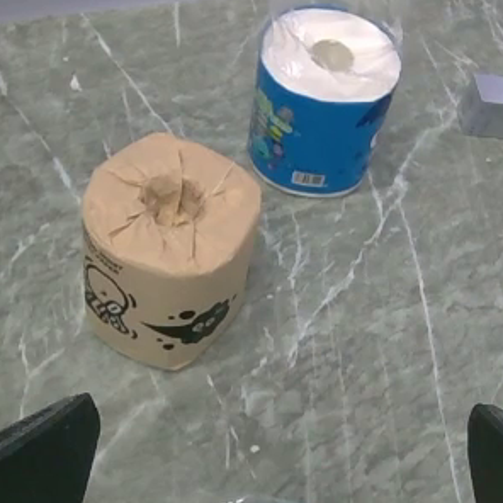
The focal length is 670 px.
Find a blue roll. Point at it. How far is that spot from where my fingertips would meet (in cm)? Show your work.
Where the fingertips would meet: at (278, 416), depth: about 14.9 cm
Blue roll: at (328, 62), depth: about 49.7 cm
Ahead = object depth - fingertip depth = 49.7 - 14.9 = 34.8 cm
Right of the fingertips: about 2.4 cm
Down from the fingertips: about -22.4 cm
Total distance = sqrt(ahead^2 + right^2 + down^2) = sqrt(34.8^2 + 2.4^2 + (-22.4)^2) = 41.5 cm
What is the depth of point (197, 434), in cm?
44.2
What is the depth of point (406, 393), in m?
0.489
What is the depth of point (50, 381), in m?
0.439
